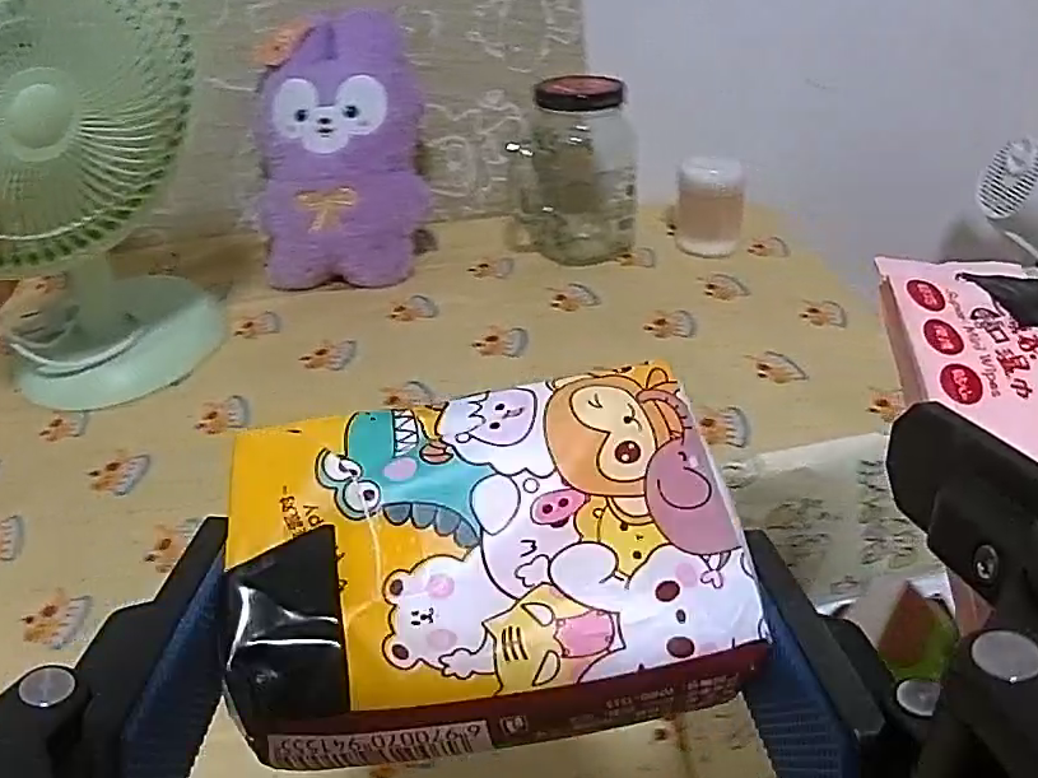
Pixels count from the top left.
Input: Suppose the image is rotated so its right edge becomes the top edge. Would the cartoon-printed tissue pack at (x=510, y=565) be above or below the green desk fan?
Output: above
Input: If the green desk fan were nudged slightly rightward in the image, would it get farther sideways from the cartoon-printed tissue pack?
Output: no
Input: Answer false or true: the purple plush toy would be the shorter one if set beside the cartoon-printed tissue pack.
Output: false
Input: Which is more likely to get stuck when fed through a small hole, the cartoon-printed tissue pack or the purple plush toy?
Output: the purple plush toy
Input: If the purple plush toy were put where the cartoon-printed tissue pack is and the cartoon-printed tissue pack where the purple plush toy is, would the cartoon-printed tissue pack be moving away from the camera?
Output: yes
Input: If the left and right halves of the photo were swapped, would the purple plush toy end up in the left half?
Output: no
